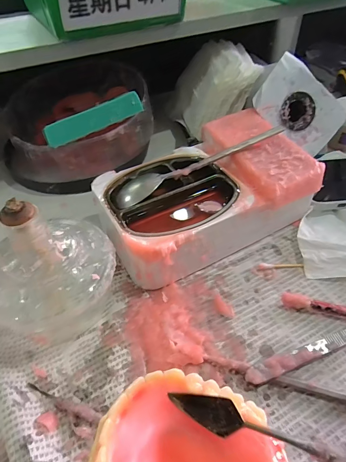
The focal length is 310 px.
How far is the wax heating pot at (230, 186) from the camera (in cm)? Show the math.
Edge pixels: (120, 262), (323, 164)
True size ≈ 21.5 cm
Size in the image = √((323 - 120)² + (262 - 164)²) = 225 px
Depth = focal length × true size / size in the image = 310 × 21.5 / 225 = 29.6 cm
